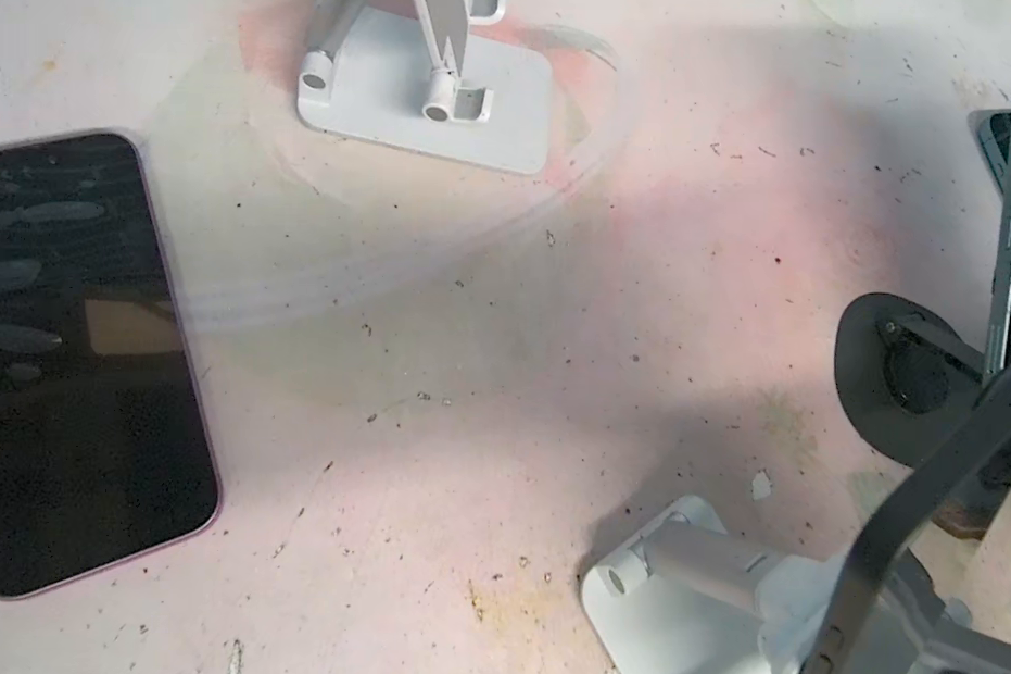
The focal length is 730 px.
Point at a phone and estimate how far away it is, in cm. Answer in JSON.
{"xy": [67, 379], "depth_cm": 25.1}
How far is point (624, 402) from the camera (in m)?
0.32
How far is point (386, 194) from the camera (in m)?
0.32
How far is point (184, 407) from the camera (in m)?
0.26
